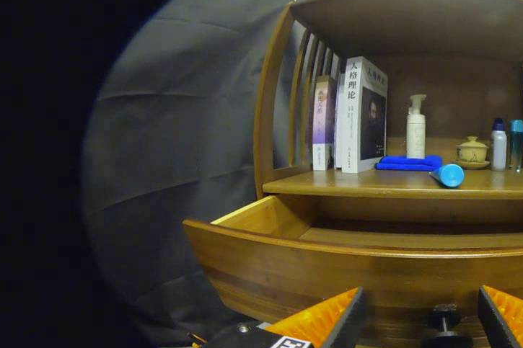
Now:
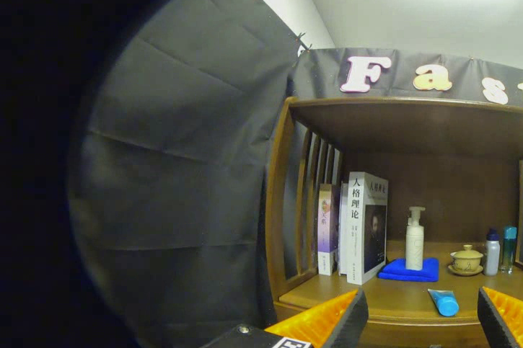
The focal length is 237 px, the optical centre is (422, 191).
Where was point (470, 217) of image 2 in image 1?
[474, 116]
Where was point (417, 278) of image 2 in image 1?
[419, 167]
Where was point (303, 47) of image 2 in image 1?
out of view
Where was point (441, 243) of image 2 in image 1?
[444, 139]
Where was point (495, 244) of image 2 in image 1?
[501, 134]
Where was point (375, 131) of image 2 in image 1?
[373, 25]
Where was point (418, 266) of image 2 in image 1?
[420, 155]
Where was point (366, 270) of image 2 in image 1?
[363, 158]
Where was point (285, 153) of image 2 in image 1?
[280, 47]
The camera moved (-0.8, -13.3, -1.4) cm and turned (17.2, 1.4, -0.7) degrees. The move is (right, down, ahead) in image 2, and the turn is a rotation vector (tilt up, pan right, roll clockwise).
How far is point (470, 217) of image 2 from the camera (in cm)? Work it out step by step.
Match in image 1: (474, 116)
Lens distortion: too large to triangulate
Depth ≈ 68.6 cm
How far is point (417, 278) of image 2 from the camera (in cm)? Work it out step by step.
Match in image 1: (419, 167)
Lens distortion: too large to triangulate
Depth ≈ 50.1 cm
